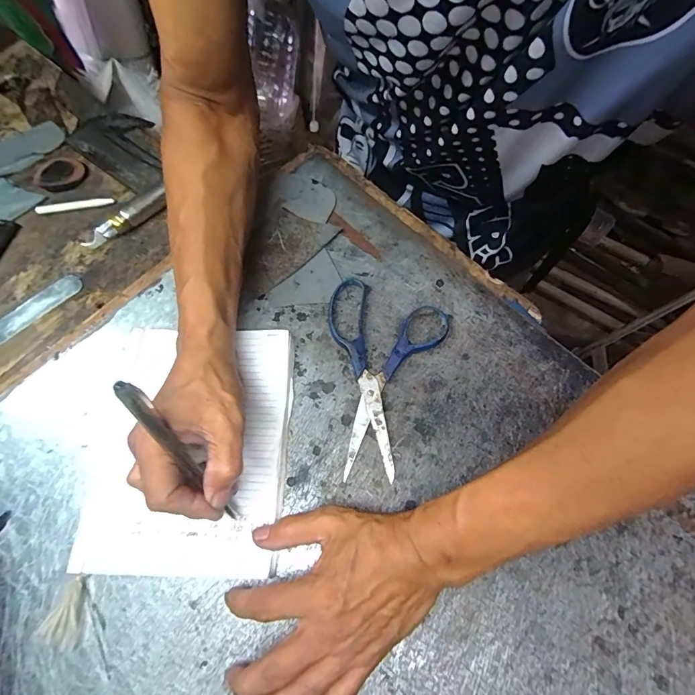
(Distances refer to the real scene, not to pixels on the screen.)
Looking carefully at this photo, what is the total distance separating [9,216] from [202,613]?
482mm

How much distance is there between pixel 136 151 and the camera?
1.606 feet

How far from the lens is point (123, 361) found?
36.4cm

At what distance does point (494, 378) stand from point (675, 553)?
18.3cm

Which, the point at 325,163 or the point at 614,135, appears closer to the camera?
the point at 614,135

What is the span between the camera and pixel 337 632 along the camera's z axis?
0.248 meters

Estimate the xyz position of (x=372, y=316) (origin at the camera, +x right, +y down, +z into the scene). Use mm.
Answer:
(24, -30, 376)

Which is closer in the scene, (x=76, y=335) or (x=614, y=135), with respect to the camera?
(x=614, y=135)

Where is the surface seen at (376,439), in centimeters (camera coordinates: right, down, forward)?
(2.4, 7.8, 33.5)

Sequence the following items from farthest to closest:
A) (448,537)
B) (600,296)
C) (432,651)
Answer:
(600,296) > (432,651) > (448,537)

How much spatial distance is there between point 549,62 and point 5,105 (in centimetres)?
73.3

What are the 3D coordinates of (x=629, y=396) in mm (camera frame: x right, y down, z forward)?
(135, 23, 190)

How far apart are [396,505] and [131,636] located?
214 mm

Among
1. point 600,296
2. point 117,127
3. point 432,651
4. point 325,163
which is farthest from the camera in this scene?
point 600,296

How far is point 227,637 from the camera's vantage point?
0.284 metres

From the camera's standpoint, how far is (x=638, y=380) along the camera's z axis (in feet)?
0.618

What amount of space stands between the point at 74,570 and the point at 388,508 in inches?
9.40

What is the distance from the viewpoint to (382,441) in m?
0.330

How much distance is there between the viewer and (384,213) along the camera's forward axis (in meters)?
0.416

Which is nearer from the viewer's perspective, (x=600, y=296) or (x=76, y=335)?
(x=76, y=335)

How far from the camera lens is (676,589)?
0.290 metres

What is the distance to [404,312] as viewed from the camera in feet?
1.239

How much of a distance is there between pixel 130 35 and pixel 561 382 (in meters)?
2.070
